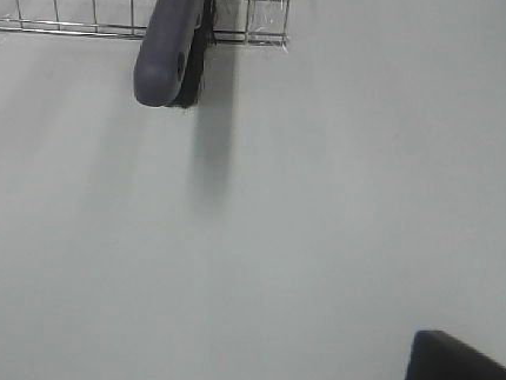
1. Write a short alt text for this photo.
Dark rounded object and wire rack on a pale surface
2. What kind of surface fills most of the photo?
It is a plain, pale grey surface that looks smooth and is mostly empty.
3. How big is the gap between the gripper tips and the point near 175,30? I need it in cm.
approximately 27.4cm
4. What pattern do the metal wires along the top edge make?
The thin wires cross one another to make an open grid.
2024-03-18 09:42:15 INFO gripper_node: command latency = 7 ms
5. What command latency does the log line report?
7 ms
